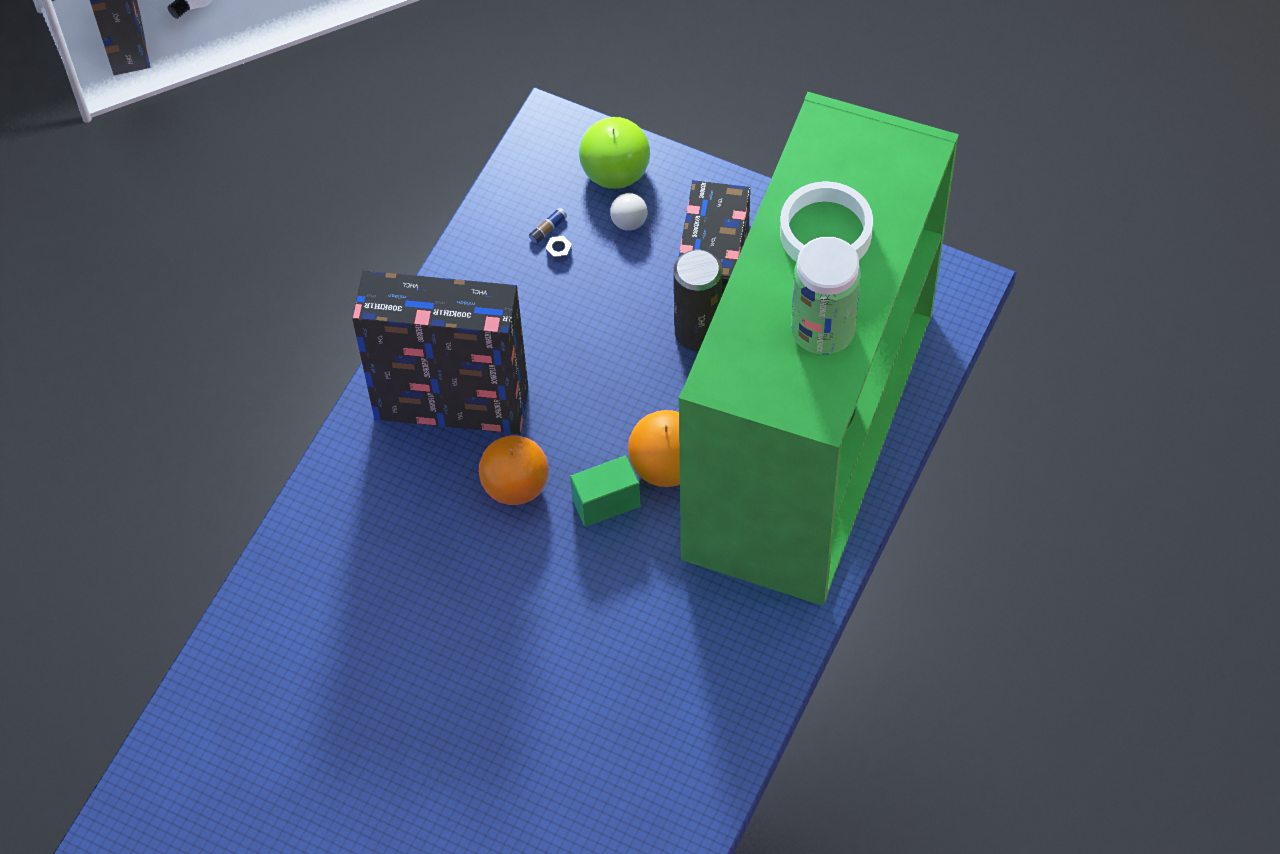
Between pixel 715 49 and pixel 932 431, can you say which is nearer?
pixel 932 431

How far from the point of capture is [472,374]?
2.760 meters

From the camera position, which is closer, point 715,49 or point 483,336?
point 483,336

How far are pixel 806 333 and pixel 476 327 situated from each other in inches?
15.31

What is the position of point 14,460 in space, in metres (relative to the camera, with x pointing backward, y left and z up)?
(-3.722, 0.899, -0.048)

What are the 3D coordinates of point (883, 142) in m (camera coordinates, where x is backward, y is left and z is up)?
(-2.627, -0.247, 0.289)

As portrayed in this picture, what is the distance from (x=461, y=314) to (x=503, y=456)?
0.173 m

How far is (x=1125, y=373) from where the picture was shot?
3757mm

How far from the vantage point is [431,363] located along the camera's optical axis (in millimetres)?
2751

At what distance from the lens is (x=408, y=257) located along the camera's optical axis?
3882 mm

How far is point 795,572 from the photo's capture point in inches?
106.57

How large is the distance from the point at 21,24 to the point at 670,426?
70.94 inches

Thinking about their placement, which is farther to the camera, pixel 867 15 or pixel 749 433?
pixel 867 15

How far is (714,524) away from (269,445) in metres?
1.212

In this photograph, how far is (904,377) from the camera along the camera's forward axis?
2876 mm

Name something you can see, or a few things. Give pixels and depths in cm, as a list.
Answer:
- block (605,491): 276.1 cm
- battery (547,225): 298.3 cm

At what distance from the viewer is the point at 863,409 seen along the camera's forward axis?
266.4cm

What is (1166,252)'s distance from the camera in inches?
151.95
